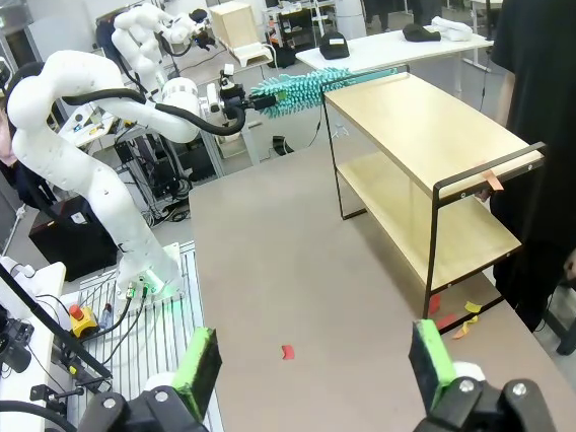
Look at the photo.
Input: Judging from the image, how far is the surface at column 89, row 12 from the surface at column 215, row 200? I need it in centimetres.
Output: Around 568.0 cm
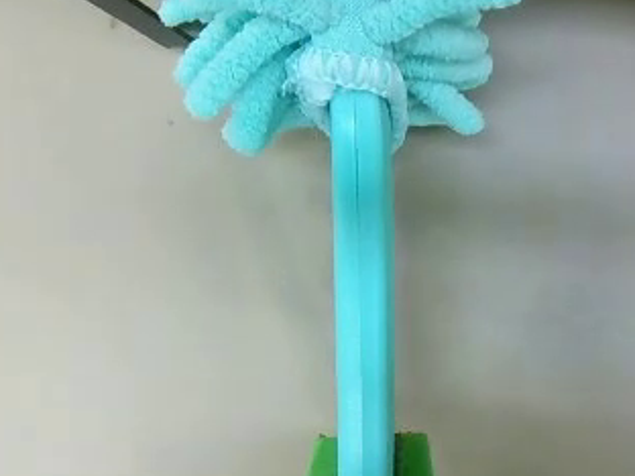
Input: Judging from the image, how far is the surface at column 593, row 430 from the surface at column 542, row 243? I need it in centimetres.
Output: Around 5.3 cm
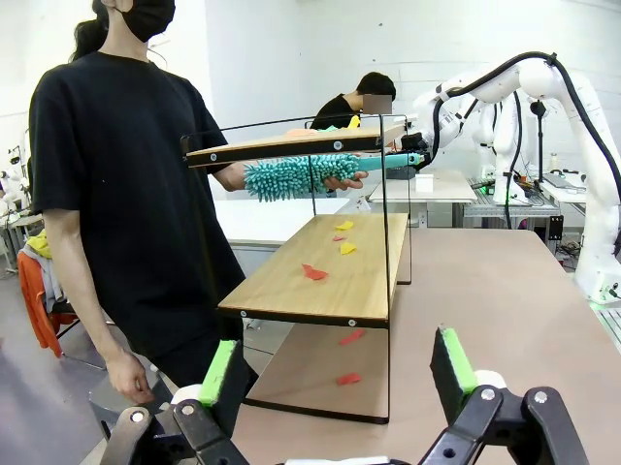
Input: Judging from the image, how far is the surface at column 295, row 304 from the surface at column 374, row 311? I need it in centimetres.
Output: Around 8.8 cm
